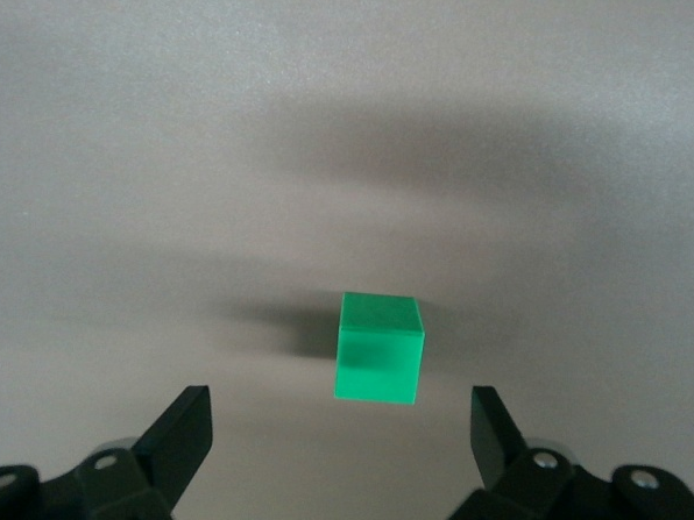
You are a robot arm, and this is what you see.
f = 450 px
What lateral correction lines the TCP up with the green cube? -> right: 0.015 m
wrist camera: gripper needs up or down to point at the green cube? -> up
